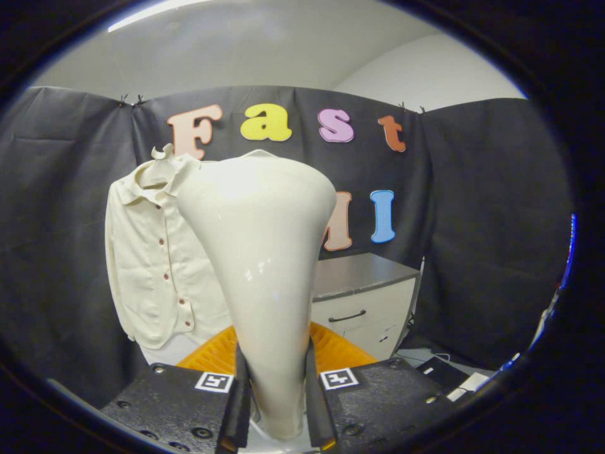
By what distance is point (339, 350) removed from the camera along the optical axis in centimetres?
9.2

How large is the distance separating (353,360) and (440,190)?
138.0 cm

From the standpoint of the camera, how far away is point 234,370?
0.230 ft

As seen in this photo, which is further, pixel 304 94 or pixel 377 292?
pixel 304 94

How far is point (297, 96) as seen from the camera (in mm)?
880

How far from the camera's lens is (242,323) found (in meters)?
0.095

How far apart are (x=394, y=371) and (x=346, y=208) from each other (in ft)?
3.126

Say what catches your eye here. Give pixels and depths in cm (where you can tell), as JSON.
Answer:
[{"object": "cream steamer", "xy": [260, 252]}, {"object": "cream shirt", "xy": [153, 265], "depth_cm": 42.9}]

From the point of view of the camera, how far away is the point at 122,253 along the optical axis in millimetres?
406

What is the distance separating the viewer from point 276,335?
0.091 meters

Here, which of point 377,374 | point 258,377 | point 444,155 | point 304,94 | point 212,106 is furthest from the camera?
point 444,155

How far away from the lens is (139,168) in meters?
0.429

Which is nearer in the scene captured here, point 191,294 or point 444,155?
point 191,294

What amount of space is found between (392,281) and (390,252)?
0.576m

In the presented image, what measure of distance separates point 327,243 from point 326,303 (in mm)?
496

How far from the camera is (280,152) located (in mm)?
875

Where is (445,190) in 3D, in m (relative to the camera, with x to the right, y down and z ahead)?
(0.915, -0.270, 1.063)

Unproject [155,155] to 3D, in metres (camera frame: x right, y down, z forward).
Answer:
(-0.408, -0.243, 0.444)
